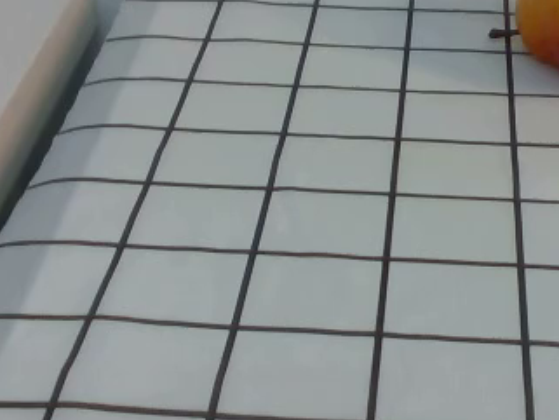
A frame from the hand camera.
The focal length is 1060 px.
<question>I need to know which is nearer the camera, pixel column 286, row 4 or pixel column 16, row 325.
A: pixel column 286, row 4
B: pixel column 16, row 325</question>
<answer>B</answer>
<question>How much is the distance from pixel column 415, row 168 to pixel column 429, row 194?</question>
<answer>0.018 meters.</answer>
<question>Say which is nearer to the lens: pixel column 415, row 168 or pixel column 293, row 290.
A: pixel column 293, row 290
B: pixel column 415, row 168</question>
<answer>A</answer>
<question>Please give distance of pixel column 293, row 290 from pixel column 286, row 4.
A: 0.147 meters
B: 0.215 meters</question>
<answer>B</answer>
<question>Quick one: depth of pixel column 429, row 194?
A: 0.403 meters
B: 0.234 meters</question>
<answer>A</answer>
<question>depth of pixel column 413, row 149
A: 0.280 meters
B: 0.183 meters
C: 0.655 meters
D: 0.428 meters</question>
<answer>D</answer>
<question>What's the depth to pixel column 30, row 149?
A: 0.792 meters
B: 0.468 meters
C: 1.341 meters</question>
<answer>B</answer>
